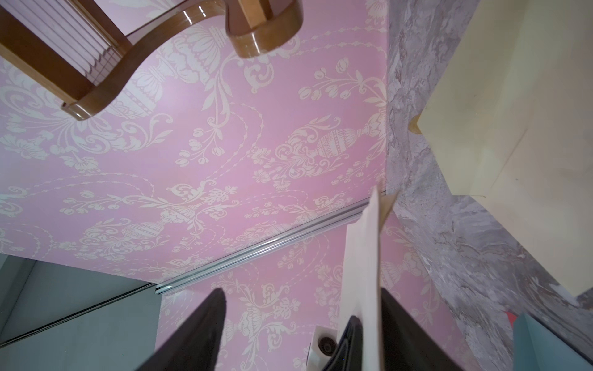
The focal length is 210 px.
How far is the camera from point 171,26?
6.94 inches

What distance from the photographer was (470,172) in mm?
233

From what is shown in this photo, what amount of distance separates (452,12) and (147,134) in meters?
0.444

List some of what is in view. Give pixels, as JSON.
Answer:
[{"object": "paper", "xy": [363, 273]}]

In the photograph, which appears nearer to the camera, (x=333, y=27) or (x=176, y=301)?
(x=333, y=27)

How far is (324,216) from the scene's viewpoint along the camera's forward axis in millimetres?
744

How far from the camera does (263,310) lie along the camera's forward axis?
695 mm

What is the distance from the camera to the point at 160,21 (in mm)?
179

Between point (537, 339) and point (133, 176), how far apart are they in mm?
656

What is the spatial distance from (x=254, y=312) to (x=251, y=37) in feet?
2.549

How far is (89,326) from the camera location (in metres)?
0.956

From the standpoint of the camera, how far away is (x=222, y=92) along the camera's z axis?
342 millimetres

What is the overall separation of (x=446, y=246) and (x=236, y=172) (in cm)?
44.5

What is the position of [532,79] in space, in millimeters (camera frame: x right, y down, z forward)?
(162, -65, 142)

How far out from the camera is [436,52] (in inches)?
8.70

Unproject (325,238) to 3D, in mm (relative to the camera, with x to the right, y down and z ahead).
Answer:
(102, 188, 740)

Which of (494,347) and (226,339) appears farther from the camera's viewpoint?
(226,339)

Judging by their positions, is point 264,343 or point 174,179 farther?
point 264,343
